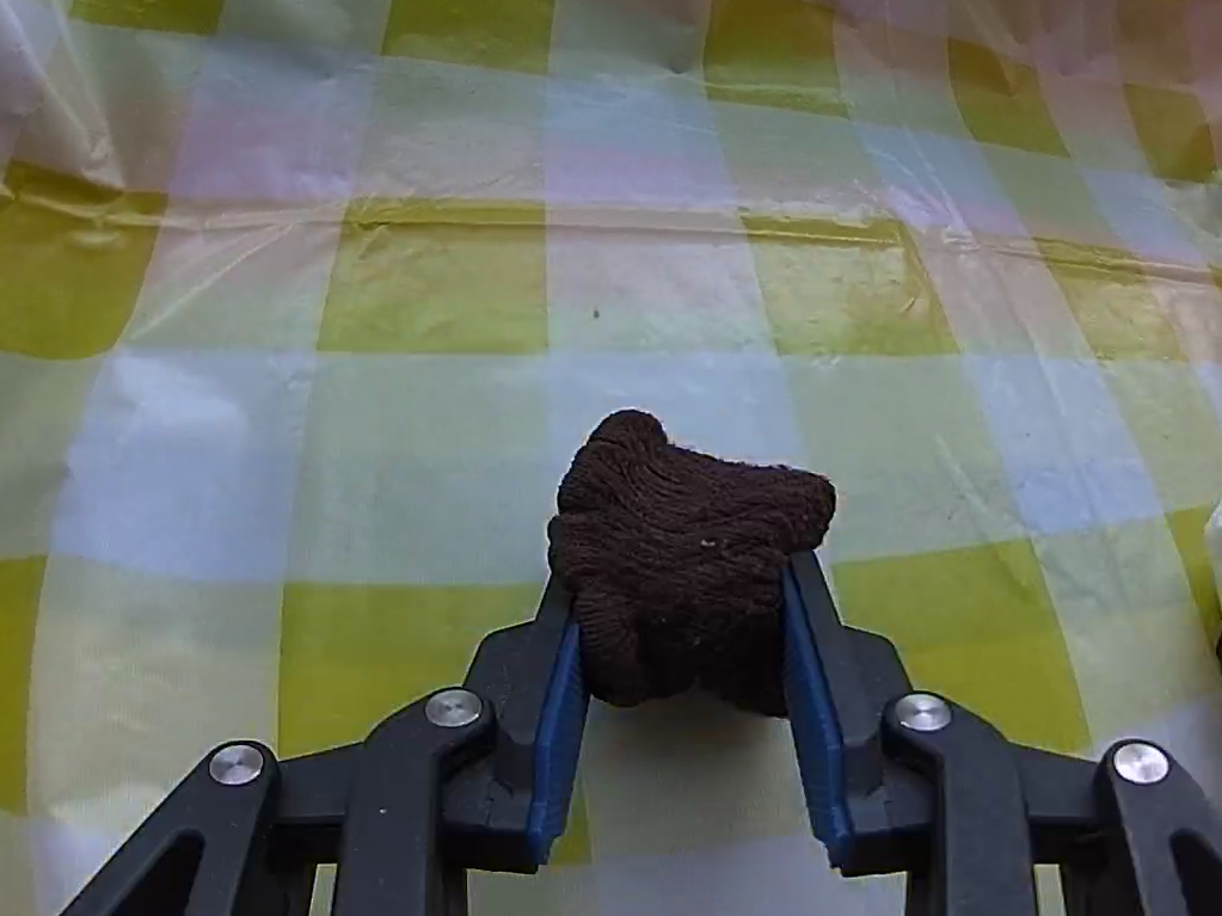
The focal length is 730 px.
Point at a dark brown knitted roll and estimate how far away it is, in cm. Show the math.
Position in the image: (671, 545)
Endpoints: (647, 699), (706, 455)
Apparent size = sqrt((706 - 647)^2 + (699 - 455)^2) = 251 px
Actual size: about 4.0 cm
Distance = focal length * actual size / apparent size = 730 * 4.0 / 251 = 11.6 cm
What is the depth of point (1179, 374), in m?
0.218
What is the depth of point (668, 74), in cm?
24.3
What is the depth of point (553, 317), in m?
0.177
